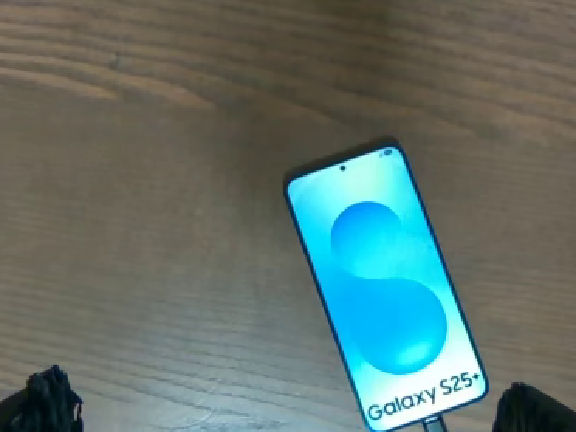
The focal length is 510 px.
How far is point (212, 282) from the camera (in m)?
0.300
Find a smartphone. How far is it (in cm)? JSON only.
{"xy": [400, 329], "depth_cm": 28.8}
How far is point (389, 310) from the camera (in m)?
0.289
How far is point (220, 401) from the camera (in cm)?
29.4
